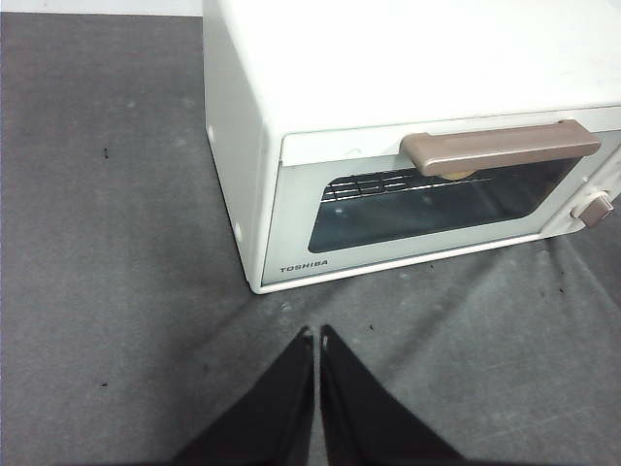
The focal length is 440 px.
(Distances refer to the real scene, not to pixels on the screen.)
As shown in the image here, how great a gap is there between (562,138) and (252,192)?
198 mm

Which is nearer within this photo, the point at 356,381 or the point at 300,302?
the point at 356,381

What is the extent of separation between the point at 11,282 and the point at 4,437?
12.5cm

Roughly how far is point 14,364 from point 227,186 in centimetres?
20.7

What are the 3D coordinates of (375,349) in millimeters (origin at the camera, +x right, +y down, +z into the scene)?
(50, 100, 381)

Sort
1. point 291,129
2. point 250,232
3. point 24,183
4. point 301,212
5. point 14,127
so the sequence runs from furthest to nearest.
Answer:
point 14,127 → point 24,183 → point 250,232 → point 301,212 → point 291,129

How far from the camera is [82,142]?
467 millimetres

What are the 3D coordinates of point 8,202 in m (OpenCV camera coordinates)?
(-0.284, -0.029, 0.406)

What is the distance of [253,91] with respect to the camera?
244 mm

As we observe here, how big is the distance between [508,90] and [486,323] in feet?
0.74

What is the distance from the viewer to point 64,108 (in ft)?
1.61

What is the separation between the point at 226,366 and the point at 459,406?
0.19m

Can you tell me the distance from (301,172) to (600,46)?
26.8 centimetres

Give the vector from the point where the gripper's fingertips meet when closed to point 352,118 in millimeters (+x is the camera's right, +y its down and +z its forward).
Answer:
(19, -88, 104)

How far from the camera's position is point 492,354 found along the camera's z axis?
39.8cm

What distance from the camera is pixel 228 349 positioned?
0.36m

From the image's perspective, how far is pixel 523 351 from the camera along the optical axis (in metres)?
0.41

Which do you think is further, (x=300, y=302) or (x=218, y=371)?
(x=300, y=302)

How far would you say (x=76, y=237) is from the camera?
15.60 inches

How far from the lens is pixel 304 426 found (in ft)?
0.30

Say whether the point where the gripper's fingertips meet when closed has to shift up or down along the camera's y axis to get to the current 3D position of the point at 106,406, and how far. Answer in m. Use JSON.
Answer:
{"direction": "down", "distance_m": 0.097}

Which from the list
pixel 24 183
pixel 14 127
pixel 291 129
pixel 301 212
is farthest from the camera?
pixel 14 127

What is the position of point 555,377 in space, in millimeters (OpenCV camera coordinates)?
(212, 128, 395)

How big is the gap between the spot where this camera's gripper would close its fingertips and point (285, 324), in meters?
0.26

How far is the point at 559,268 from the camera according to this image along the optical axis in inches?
18.76

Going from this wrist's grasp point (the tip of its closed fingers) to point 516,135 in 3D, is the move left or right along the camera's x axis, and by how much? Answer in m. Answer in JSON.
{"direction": "right", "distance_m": 0.122}

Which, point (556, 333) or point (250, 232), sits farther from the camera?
point (556, 333)
